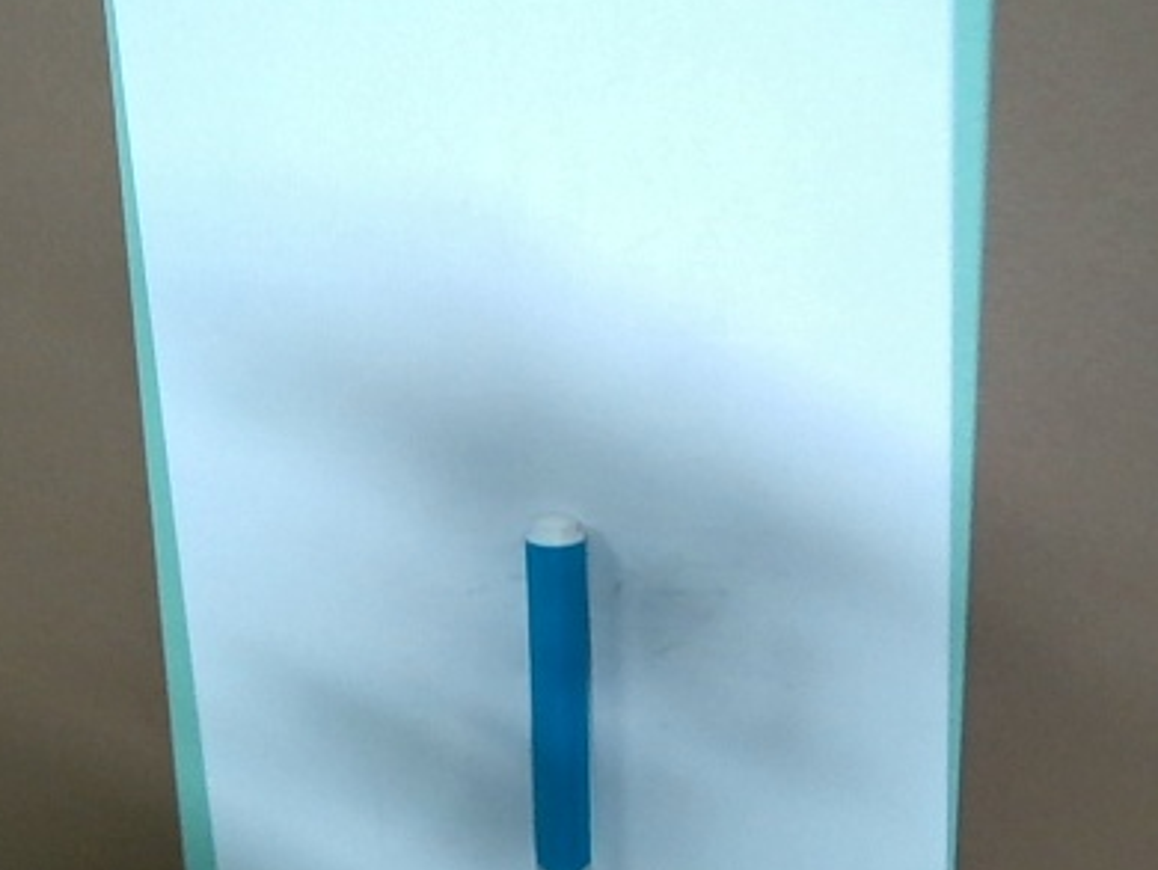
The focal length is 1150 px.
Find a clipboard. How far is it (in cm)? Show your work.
Location: (535, 239)
Opposite edges: (151, 494), (973, 473)
Size in the image = sqrt((973 - 151)**2 + (494 - 473)**2) = 822 px
Actual size ~ 22.3 cm
Depth = focal length * actual size / size in the image = 1150 * 22.3 / 822 = 31.2 cm
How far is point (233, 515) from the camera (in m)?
0.316
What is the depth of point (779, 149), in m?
0.291
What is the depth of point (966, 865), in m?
0.326
